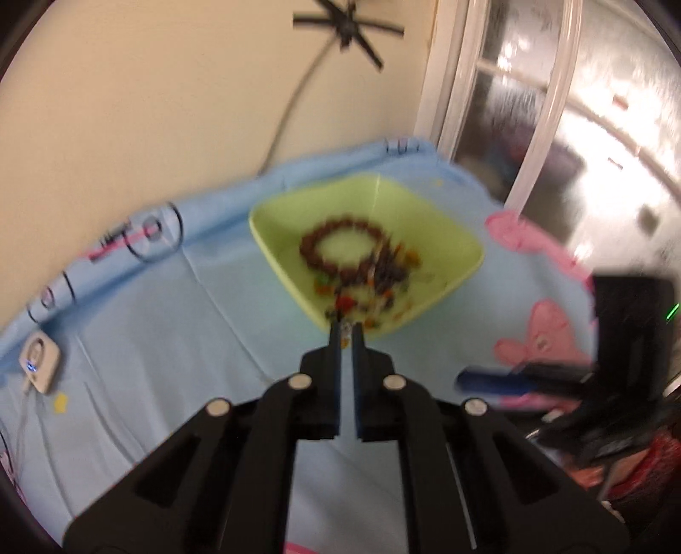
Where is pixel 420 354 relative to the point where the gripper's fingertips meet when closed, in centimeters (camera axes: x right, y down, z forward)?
(6.3, 3.4, 7.1)

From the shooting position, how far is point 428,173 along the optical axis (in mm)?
433

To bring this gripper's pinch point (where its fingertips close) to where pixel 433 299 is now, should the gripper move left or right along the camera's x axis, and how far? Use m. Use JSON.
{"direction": "right", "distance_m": 0.063}

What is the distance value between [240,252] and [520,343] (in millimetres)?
303

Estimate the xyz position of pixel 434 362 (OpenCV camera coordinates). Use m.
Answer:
(0.074, 0.075, 0.196)

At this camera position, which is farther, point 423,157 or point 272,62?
point 423,157

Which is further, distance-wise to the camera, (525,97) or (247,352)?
(525,97)

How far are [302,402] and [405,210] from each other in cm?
24.7

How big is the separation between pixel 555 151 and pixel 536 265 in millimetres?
269

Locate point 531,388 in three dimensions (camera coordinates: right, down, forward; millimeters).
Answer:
(131, 81, 135)

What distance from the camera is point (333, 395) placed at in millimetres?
78

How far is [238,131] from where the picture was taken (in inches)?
10.46

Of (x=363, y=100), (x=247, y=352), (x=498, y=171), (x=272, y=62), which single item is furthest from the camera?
(x=498, y=171)

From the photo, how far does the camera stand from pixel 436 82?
420 millimetres

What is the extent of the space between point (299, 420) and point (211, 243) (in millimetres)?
248

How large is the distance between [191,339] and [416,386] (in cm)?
18.7

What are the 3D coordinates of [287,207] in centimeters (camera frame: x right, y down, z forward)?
(-5.7, -6.4, 25.8)

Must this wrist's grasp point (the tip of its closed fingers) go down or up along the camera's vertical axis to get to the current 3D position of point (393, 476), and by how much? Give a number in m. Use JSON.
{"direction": "down", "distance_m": 0.102}

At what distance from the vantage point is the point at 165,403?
0.478 feet

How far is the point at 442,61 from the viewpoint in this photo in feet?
1.249

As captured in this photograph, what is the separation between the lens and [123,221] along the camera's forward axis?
21.1 centimetres

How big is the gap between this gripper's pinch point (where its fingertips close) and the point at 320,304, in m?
0.095

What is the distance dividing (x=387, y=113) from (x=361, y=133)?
0.078 meters

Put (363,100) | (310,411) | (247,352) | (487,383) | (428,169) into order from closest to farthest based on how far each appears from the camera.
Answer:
(310,411) < (487,383) < (247,352) < (363,100) < (428,169)

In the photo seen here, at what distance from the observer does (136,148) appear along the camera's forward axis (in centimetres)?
18.4

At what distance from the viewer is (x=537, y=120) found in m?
0.348

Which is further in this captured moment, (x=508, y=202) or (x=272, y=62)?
(x=508, y=202)
